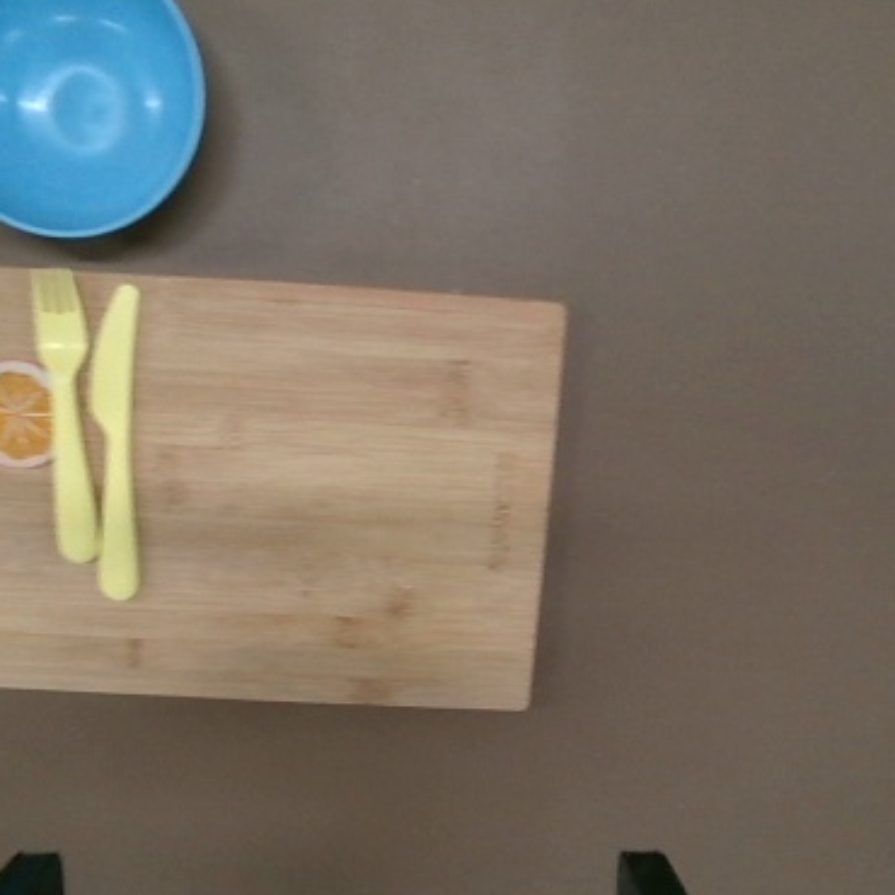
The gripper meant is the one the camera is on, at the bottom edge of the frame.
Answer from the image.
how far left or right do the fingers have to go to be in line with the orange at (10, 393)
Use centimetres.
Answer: left by 19.9
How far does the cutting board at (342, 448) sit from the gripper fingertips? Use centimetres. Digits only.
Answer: 36.7
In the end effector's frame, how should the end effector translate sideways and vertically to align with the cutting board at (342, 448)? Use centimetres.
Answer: left by 2.3 / up by 6.9
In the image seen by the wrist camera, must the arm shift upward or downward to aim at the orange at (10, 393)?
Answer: up
